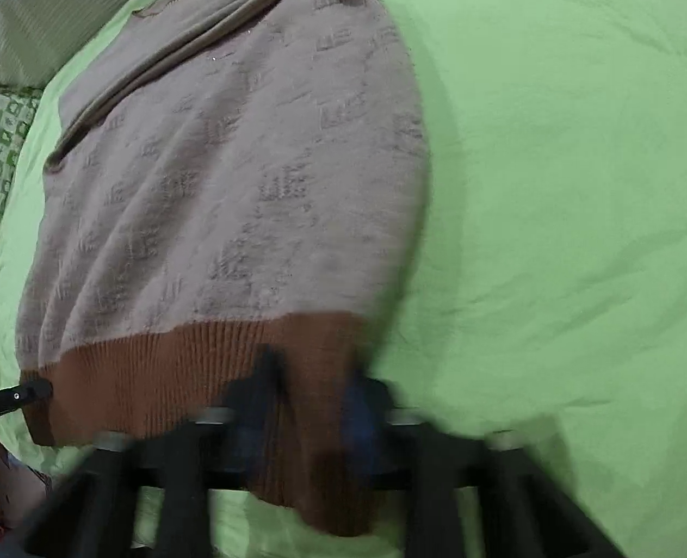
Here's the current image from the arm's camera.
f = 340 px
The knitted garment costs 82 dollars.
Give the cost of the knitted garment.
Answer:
The knitted garment costs 82 dollars.
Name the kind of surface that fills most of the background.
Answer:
A green cloth-covered surface, likely a bed
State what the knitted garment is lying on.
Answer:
The knitted garment is lying on a light green sheet.
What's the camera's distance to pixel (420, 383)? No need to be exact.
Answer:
12 centimeters.
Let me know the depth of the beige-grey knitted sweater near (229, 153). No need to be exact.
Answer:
18 centimeters.
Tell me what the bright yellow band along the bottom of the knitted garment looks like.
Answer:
The band along the bottom of the garment is brown, not yellow, and it has a ribbed texture.
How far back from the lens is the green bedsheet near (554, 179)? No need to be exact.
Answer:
12 centimeters.
